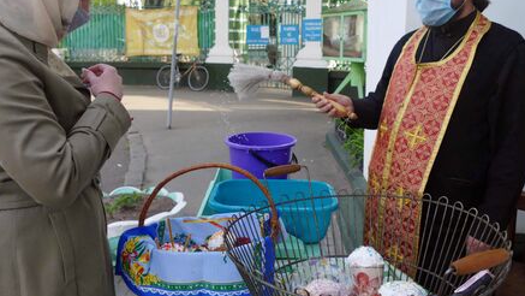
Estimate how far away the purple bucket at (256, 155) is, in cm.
285.9
